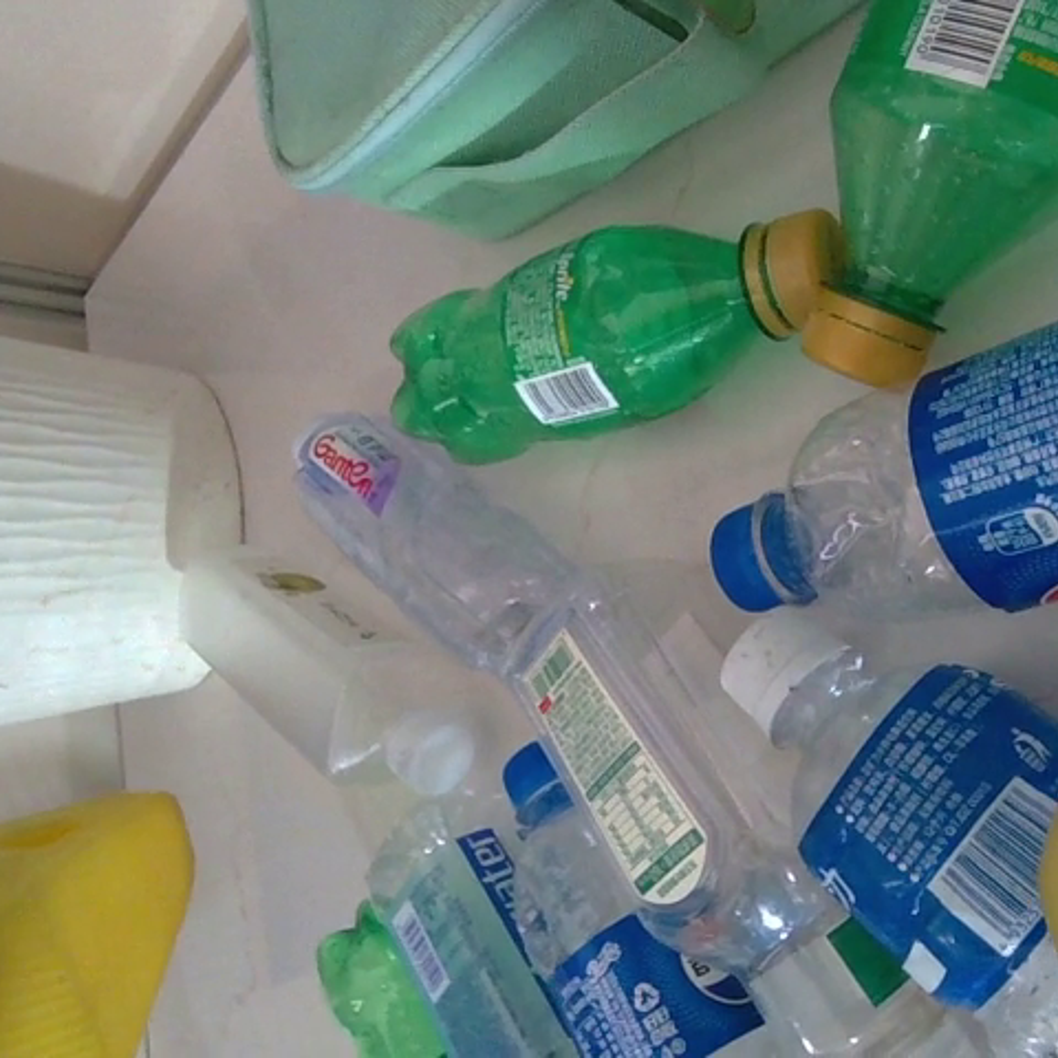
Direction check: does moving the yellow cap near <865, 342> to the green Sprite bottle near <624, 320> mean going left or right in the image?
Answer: left
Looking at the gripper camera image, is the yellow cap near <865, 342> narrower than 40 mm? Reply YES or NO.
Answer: YES
